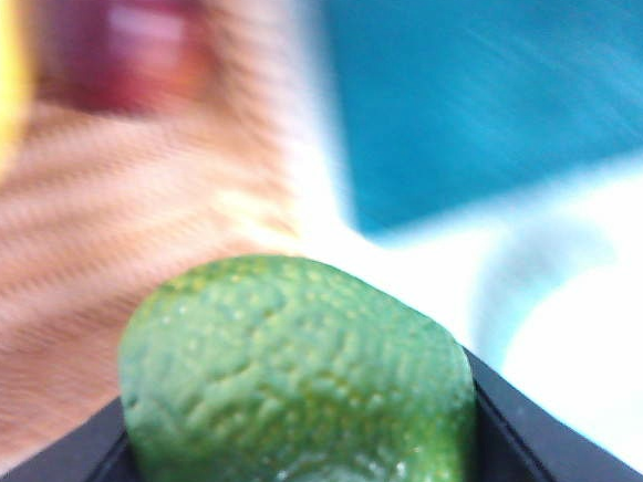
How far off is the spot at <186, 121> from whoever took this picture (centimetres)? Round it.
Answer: Close to 24 cm.
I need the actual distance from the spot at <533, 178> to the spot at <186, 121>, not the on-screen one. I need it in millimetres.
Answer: Straight line: 203 mm.
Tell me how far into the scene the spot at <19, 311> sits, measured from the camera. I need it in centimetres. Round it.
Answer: It's roughly 25 cm from the lens.
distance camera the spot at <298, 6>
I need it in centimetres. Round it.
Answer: The spot at <298, 6> sits about 25 cm away.
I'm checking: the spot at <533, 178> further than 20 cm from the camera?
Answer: yes
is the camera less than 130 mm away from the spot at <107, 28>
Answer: no
